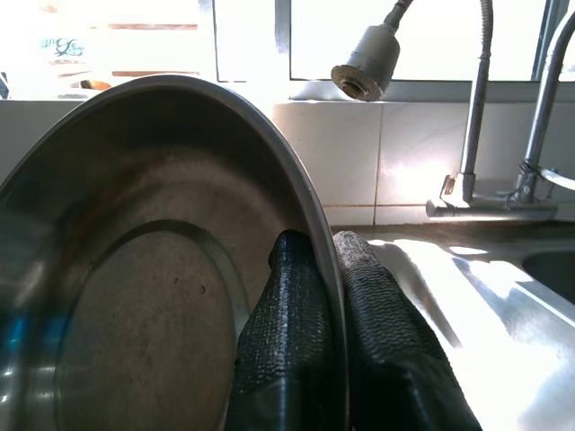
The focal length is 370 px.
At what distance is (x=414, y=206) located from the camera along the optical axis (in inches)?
22.86

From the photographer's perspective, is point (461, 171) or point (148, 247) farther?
point (461, 171)

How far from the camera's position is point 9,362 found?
156 mm

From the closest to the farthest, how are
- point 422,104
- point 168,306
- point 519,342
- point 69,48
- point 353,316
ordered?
point 353,316, point 168,306, point 519,342, point 422,104, point 69,48

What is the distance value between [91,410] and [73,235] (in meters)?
0.08

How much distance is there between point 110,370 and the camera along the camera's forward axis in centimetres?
14.5

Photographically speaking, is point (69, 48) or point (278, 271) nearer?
point (278, 271)

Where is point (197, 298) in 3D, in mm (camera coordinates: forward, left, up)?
(134, 34, -33)

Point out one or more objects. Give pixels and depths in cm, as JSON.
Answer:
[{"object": "tap", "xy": [365, 59], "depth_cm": 28.7}, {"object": "bowl", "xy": [136, 296], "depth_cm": 14.9}]

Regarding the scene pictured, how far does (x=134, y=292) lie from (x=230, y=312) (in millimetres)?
50

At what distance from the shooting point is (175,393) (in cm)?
12.7

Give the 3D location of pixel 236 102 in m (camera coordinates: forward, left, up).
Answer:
(0.099, 0.014, 0.029)

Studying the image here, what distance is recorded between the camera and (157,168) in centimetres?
15.6

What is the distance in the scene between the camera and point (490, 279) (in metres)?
0.43

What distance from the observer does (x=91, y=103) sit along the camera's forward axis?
0.451 feet

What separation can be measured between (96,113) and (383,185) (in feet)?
1.58

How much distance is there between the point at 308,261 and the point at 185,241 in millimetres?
84

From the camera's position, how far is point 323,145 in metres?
0.54
